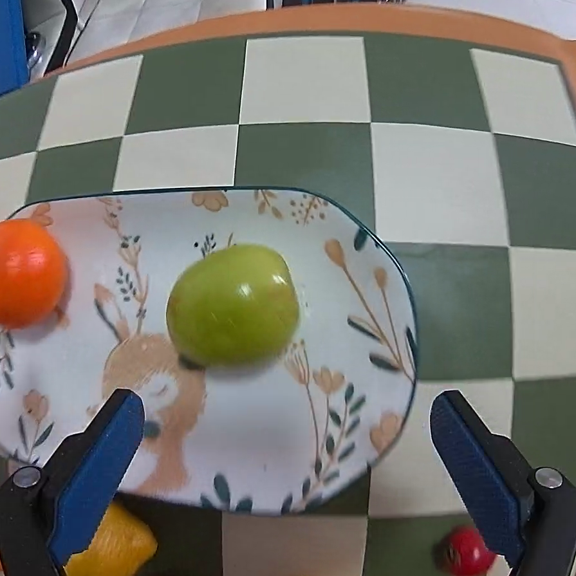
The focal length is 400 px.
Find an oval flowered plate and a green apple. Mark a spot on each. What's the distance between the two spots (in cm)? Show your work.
Oval flowered plate: pixel (275, 437), depth ≈ 19.0 cm
Green apple: pixel (232, 309), depth ≈ 15.9 cm
Difference in the image plane ≈ 6.9 cm
Depth difference = 19.0 - 15.9 = 3.1 cm
Total distance = √(difference in the image plane² + depth difference²) = √(6.9² + 3.1²) = 7.6 cm
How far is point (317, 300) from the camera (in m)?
0.200
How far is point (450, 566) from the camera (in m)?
0.165
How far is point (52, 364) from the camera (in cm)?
21.1
